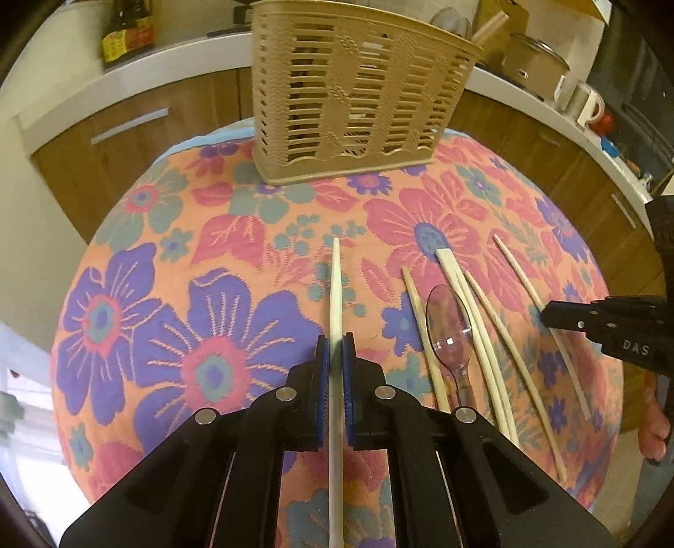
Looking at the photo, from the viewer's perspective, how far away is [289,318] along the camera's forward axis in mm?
142

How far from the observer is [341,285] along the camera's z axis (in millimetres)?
157

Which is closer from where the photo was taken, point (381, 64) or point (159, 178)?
point (381, 64)

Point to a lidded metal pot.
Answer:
(534, 62)

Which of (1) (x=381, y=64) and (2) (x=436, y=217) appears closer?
(1) (x=381, y=64)

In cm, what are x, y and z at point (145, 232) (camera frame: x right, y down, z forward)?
(-14.5, -3.6, 15.5)

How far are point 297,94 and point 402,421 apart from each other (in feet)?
0.599

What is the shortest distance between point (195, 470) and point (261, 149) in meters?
0.207

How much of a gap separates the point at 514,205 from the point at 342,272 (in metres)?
0.236

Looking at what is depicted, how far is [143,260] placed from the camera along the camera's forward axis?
0.471 feet

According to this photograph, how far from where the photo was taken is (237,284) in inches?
5.78

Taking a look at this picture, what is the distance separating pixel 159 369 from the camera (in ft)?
0.370

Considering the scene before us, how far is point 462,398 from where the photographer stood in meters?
0.125

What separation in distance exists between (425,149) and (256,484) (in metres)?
0.283

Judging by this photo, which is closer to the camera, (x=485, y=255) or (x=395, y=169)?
(x=485, y=255)

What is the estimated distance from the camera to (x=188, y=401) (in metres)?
0.108

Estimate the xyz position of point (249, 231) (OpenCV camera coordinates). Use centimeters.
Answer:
(-5.9, -3.3, 16.7)

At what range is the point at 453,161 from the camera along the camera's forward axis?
0.263 meters
